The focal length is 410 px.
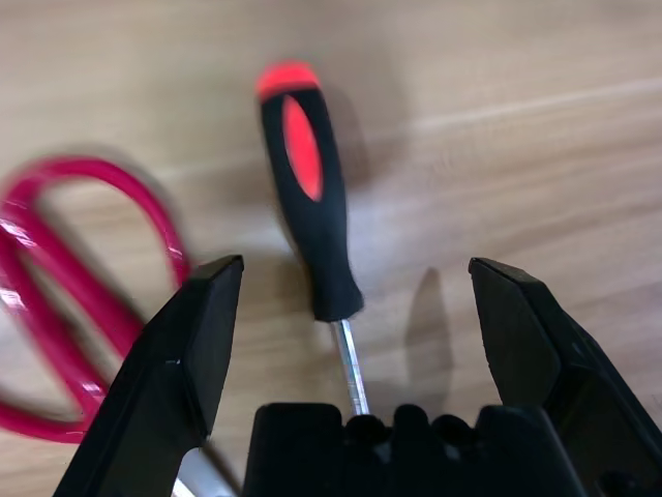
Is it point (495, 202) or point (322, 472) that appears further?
point (495, 202)

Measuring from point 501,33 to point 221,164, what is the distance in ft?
0.396

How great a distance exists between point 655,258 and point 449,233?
0.277 ft

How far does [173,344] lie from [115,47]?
122 millimetres

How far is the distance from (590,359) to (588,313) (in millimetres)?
91

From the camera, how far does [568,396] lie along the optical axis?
80 mm

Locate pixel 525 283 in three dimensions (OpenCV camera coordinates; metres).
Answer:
(0.048, 0.008, 0.099)

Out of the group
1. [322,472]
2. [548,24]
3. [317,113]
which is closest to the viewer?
[322,472]

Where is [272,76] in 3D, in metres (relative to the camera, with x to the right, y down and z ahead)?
(-0.019, -0.060, 0.141)

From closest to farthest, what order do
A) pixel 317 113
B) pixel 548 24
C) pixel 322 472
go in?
1. pixel 322 472
2. pixel 317 113
3. pixel 548 24

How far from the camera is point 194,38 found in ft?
0.492

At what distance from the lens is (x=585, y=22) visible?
0.538 feet

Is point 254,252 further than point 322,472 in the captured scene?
Yes

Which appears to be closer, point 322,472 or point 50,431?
point 322,472

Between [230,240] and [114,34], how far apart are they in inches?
3.38

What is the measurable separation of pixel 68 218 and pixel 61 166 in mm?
18

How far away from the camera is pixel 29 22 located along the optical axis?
145mm

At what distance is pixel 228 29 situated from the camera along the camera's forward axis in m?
0.151

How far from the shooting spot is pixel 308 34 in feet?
0.505

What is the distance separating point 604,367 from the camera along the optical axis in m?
0.076

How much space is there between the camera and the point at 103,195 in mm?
143

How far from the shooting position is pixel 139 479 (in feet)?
0.228

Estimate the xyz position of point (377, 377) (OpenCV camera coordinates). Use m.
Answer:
(0.017, 0.046, 0.146)
